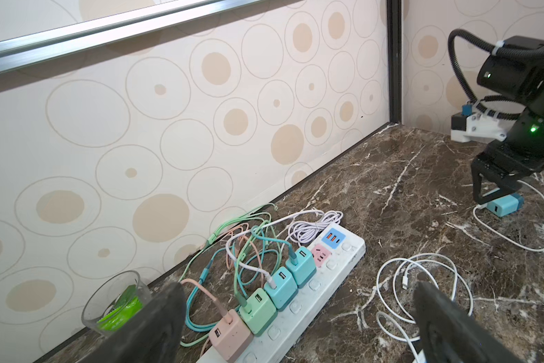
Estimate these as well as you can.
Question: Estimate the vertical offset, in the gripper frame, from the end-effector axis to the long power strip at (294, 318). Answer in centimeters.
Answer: You'd move 24.9 centimeters down.

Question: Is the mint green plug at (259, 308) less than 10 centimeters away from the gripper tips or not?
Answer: no

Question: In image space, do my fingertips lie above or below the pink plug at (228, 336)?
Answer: The fingertips appear above the pink plug at (228, 336) in the shot.

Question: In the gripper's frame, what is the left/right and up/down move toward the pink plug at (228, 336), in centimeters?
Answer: You'd move 9.2 centimeters to the left and 22.7 centimeters down.

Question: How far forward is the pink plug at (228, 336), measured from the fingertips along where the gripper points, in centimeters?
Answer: Something like 10.6 centimeters.

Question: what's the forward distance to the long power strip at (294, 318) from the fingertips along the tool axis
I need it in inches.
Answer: Close to 5.5 inches.

